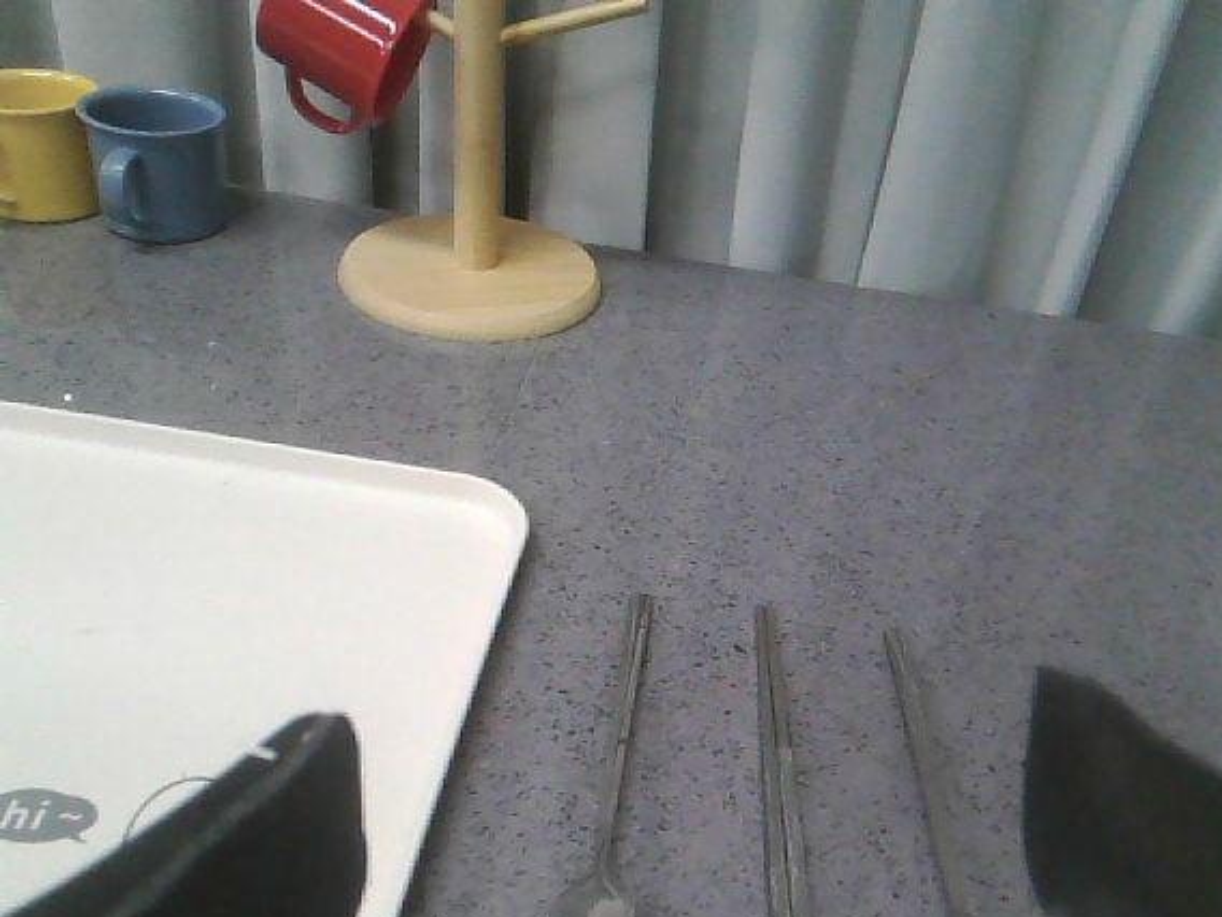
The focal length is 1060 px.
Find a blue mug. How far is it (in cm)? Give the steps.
Location: (155, 138)
Endpoints: (151, 88), (154, 241)
Size in pixels = √((154 − 151)² + (241 − 88)²) = 153 px
Real size ≈ 9.0 cm
Distance = focal length × real size / size in pixels = 1060 × 9.0 / 153 = 62.4 cm
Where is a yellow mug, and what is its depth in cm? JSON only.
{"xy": [46, 156], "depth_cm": 59.2}
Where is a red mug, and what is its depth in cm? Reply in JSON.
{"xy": [356, 48], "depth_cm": 52.0}
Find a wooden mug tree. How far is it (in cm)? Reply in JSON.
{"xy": [480, 274], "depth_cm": 60.6}
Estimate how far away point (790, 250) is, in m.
0.693
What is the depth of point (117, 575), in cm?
39.4
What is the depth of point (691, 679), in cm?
39.2
